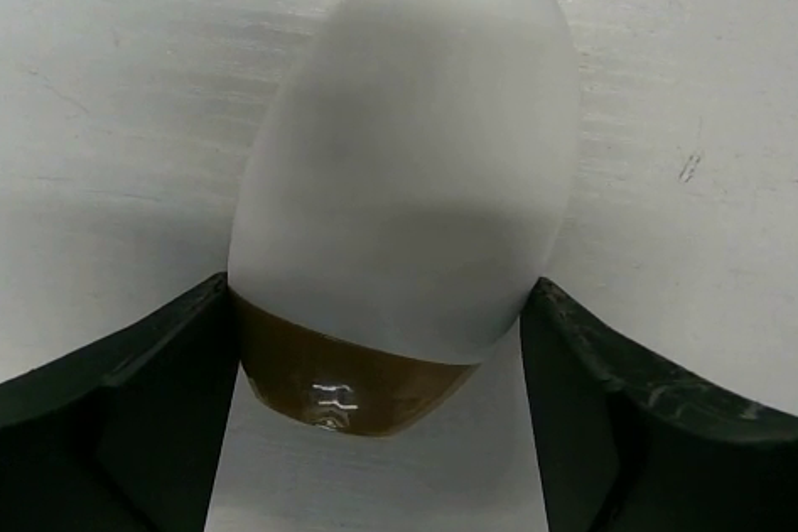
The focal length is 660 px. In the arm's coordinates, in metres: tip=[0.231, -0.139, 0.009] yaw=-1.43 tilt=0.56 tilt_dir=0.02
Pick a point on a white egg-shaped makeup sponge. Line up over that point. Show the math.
White egg-shaped makeup sponge: pixel (407, 183)
Going straight down, the gripper lands at: (380, 290)
Offset right in the image ≈ 0.006 m
Offset up in the image ≈ 0.026 m
Image right, in the arm's axes = (cos(yaw), sin(yaw)) = (cos(-1.43), sin(-1.43)) = (0.140, -0.990)
Image up, in the arm's axes = (-sin(yaw), cos(yaw)) = (0.990, 0.140)
Move = offset right × image right + offset up × image up = 0.006 × (0.140, -0.990) + 0.026 × (0.990, 0.140) = (0.027, -0.002) m
Target = tip + move = (0.231, -0.139) + (0.027, -0.002) = (0.258, -0.141) m
Length of the move = √(0.027² + (-0.002)²) = 0.027 m
Lined up before the move (within 0.02 m)? 0.027 ≥ 0.02, so no
